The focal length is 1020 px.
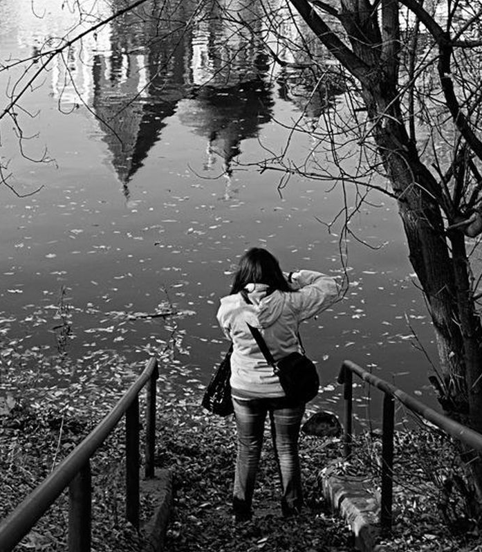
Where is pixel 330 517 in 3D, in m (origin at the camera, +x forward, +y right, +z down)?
(5.84, 0.51, 1.37)

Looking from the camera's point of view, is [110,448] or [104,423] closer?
[104,423]

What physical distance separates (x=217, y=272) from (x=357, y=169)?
8.52 metres

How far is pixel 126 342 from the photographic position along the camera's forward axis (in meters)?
11.4

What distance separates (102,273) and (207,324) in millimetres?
2477

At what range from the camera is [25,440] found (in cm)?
775

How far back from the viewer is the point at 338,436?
926cm

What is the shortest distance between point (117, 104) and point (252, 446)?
1837cm

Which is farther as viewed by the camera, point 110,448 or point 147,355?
point 147,355

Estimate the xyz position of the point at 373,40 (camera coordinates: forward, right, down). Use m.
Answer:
(5.03, 0.65, -1.16)

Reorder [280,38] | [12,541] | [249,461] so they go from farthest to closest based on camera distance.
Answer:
1. [249,461]
2. [280,38]
3. [12,541]

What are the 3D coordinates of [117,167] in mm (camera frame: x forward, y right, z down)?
(19062, -2315, -2024)

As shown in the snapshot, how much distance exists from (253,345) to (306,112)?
1.46 meters

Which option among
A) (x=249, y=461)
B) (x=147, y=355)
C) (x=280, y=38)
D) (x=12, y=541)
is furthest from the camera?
(x=147, y=355)

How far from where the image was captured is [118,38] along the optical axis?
108ft

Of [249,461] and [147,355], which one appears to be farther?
[147,355]

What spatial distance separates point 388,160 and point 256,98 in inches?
849

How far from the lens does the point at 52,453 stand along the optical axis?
24.2 feet

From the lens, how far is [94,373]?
10.6 m

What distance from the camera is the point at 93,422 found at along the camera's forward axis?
8.98 metres

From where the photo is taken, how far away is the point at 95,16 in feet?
17.6

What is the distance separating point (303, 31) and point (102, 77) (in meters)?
18.4

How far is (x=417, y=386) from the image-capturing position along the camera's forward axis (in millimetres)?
10433
